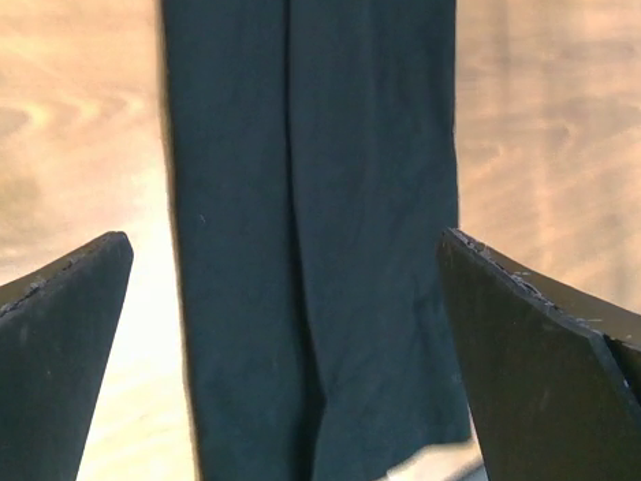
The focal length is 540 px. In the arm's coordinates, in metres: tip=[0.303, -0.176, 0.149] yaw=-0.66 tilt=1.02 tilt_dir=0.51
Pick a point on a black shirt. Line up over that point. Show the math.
Black shirt: at (309, 120)
Where the gripper would land: (128, 215)
Offset right in the picture ≈ 0.102 m
Offset up in the picture ≈ 0.053 m
Picture right, in the arm's axes = (cos(yaw), sin(yaw)) = (cos(-0.66), sin(-0.66)) = (0.790, -0.613)
Picture up, in the arm's axes = (-sin(yaw), cos(yaw)) = (0.613, 0.790)
Move = offset right × picture right + offset up × picture up = 0.102 × (0.790, -0.613) + 0.053 × (0.613, 0.790) = (0.113, -0.021) m
Goal = tip + move = (0.303, -0.176) + (0.113, -0.021) = (0.416, -0.197) m
Length of the move = √(0.113² + (-0.021)²) = 0.115 m
Lined up already (within 0.02 m)? 0.115 ≥ 0.02, so no
